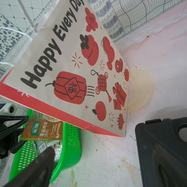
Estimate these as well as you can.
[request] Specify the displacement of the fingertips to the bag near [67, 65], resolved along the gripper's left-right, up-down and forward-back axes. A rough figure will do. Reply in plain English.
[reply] 0.05 m to the left, 0.05 m up and 0.09 m forward, gripper frame.
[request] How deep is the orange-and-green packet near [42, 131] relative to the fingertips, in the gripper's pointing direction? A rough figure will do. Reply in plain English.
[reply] About 0.17 m along the axis.
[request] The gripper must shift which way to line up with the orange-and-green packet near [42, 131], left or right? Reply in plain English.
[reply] Left!
